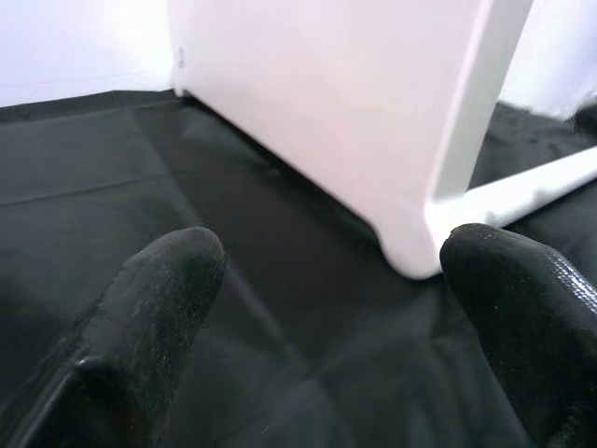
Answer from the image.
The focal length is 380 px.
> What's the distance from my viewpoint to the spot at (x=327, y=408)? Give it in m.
Roughly 0.175m from the viewpoint.
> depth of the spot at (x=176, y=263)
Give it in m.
I'd estimate 0.078m.
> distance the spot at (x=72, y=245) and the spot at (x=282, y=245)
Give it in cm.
Looks like 14.7cm.
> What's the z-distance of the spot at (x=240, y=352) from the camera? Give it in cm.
The depth is 19.7cm.
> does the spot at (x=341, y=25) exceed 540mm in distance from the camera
No
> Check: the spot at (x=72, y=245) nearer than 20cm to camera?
No
